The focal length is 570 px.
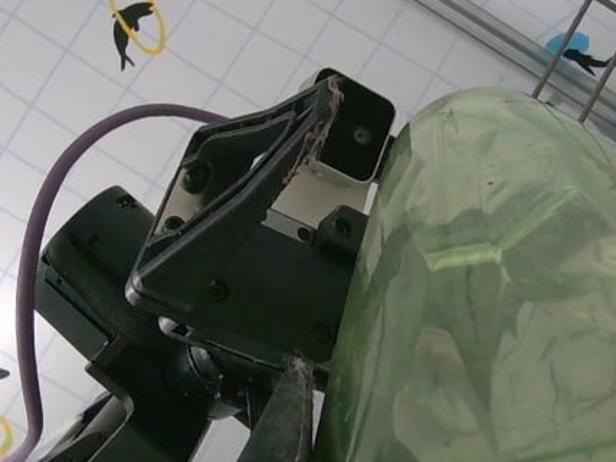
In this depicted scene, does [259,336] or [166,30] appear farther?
[166,30]

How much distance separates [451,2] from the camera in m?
0.720

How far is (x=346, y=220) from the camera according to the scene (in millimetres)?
212

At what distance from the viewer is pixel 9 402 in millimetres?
725

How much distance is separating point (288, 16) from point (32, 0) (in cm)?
33.9

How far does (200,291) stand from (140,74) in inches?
24.97

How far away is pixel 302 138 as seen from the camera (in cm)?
14.5

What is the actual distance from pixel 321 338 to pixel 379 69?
2.022ft

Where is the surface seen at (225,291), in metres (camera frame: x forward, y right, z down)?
(0.185, -0.027, 0.019)

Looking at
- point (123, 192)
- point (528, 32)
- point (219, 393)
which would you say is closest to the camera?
point (219, 393)

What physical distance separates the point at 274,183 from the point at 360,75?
0.633m

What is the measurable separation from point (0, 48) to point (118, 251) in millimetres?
613

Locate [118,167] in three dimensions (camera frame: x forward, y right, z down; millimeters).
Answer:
(732, -246, -83)

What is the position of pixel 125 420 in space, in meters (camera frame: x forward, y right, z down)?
(0.266, -0.084, 0.087)

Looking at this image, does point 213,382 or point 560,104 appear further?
point 560,104

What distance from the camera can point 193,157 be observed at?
0.618 ft

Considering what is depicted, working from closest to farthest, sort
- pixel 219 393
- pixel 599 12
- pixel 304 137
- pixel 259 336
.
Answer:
1. pixel 304 137
2. pixel 259 336
3. pixel 219 393
4. pixel 599 12

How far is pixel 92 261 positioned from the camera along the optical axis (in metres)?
0.258

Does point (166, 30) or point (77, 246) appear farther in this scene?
point (166, 30)

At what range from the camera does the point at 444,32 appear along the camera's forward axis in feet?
2.461

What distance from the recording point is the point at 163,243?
0.560 ft

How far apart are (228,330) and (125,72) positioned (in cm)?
63.7

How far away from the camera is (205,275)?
16.7cm
